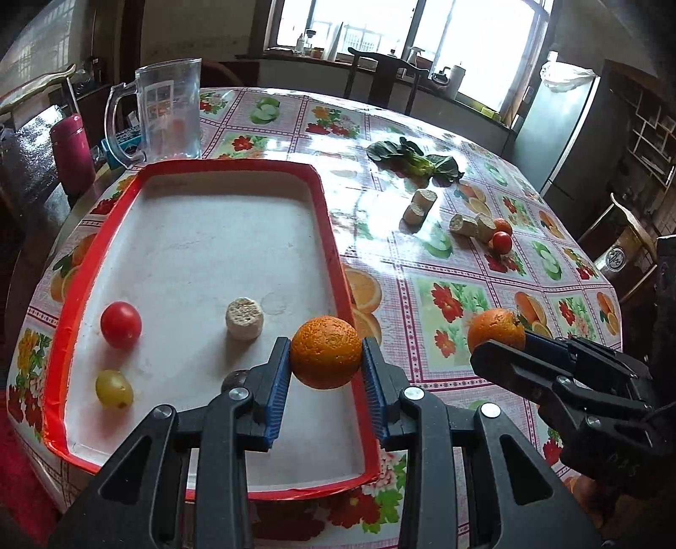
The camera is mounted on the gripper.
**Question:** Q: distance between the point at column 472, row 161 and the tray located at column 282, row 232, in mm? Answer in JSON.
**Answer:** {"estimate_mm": 475}

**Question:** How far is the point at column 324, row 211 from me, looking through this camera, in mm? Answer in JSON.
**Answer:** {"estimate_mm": 229}

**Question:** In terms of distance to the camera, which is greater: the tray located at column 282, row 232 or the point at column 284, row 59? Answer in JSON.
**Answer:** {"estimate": "point at column 284, row 59"}

